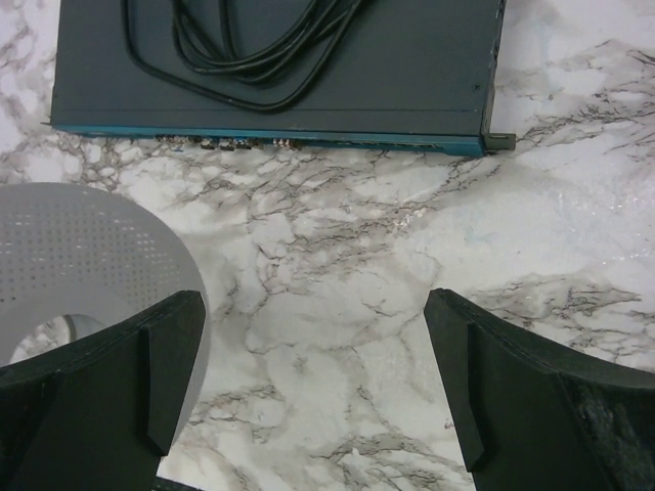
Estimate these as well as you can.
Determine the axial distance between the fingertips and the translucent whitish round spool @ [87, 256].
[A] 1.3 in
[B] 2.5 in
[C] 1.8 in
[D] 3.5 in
B

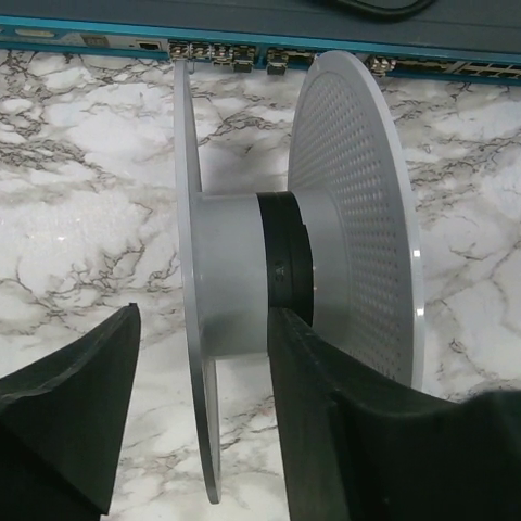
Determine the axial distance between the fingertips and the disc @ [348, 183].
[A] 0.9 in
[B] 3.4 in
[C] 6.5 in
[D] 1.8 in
D

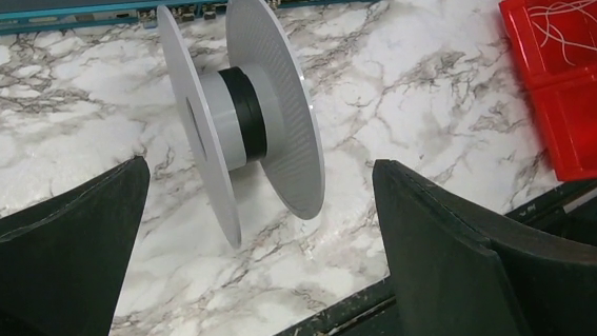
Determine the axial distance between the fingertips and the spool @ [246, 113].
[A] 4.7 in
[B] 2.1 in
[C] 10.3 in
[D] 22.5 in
A

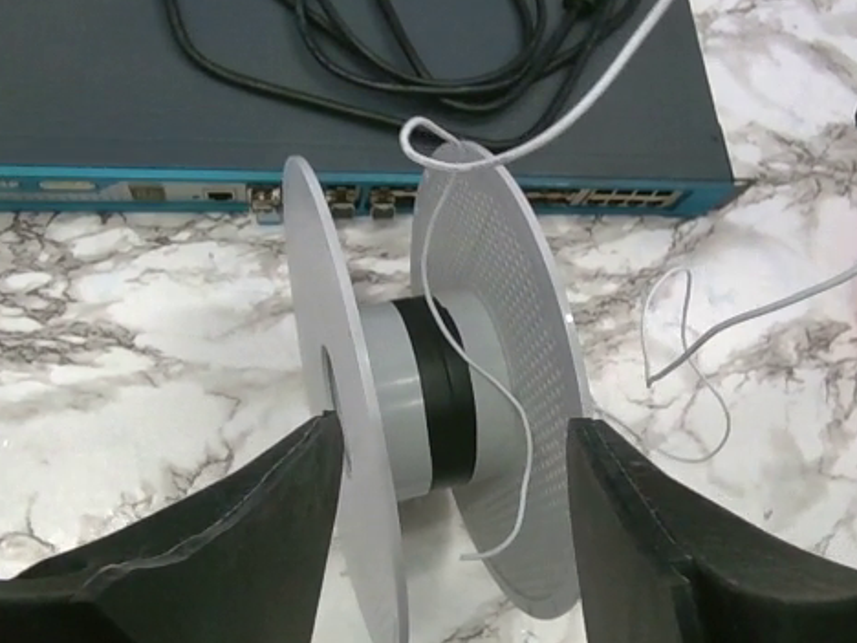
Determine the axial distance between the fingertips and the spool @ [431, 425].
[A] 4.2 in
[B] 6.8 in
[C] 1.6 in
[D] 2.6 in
D

